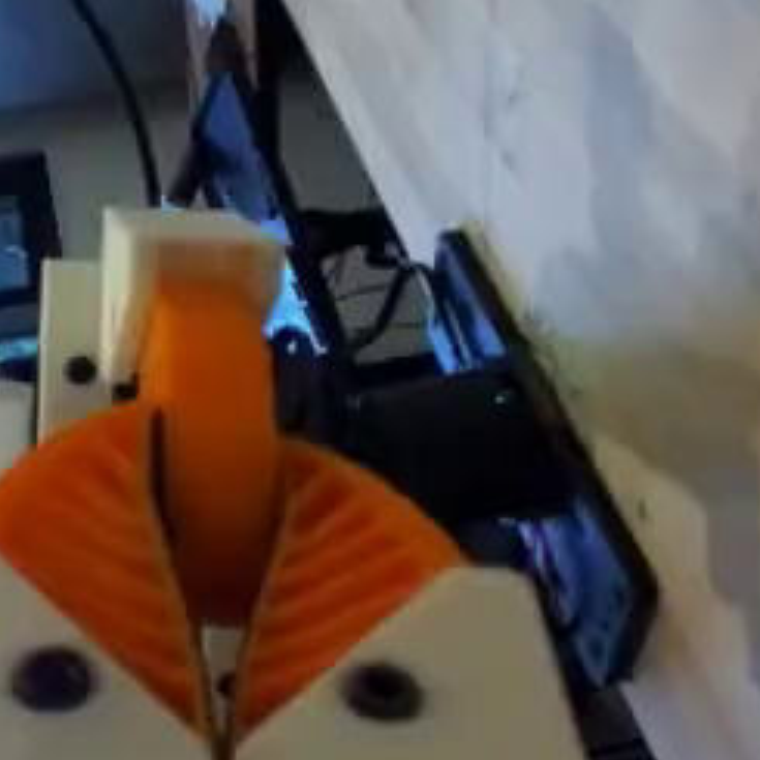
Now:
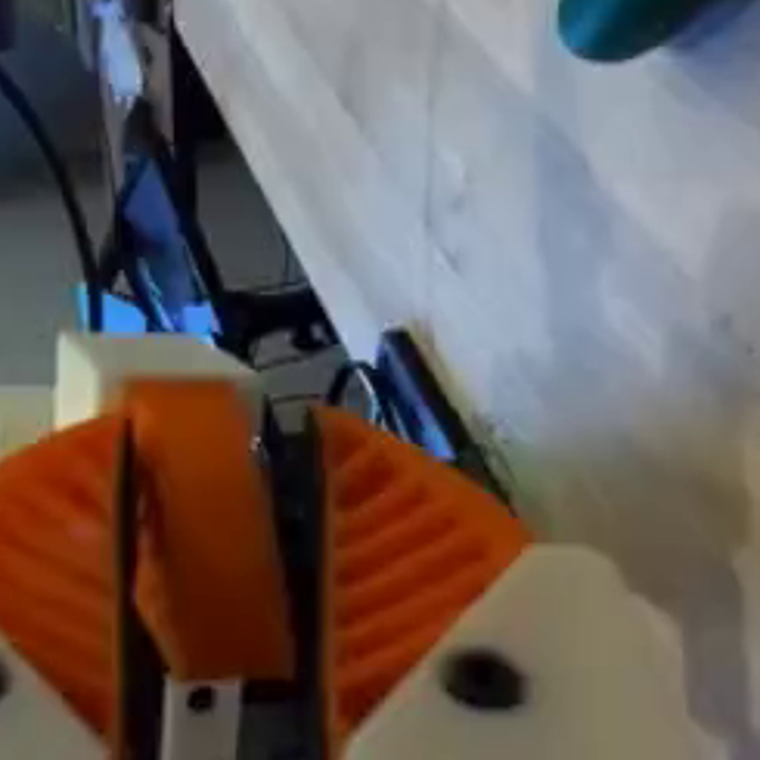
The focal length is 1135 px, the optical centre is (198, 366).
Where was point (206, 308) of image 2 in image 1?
[278, 222]
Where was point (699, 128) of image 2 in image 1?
[731, 9]
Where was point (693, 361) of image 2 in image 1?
[722, 241]
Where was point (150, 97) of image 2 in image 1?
[233, 18]
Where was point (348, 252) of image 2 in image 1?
[411, 157]
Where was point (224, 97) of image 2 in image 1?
[297, 5]
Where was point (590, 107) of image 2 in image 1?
out of view
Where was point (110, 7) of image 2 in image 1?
out of view
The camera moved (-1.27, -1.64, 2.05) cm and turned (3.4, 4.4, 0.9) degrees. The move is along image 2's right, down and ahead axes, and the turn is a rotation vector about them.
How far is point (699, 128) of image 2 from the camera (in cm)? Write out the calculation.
In image 1: (731, 9)
Lens distortion: small
Corrected for the turn = (731, 9) rotated by (-3.4, -4.4, -0.9) degrees = (616, 85)
Disparity in x = 616 − 699 = -83 px
Pixels from centre = 616 − 198 = 418 px
Depth = (focal length × move right − pixels from centre × move ahead) / disparity = (1135 × (-1.27) − 418 × 2.05) / (-83) = (-1441.45 − 856.9) / (-83) = -2298.35 / (-83) = 27.7 cm
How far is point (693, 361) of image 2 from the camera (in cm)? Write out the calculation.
In image 1: (722, 241)
Lens distortion: small
Corrected for the turn = (722, 241) rotated by (-3.4, -4.4, -0.9) degrees = (616, 304)
Disparity in x = 616 − 693 = -77 px
Pixels from centre = 616 − 198 = 418 px
Depth = (focal length × move right − pixels from centre × move ahead) / disparity = (1135 × (-1.27) − 418 × 2.05) / (-77) = (-1441.45 − 856.9) / (-77) = -2298.35 / (-77) = 29.8 cm
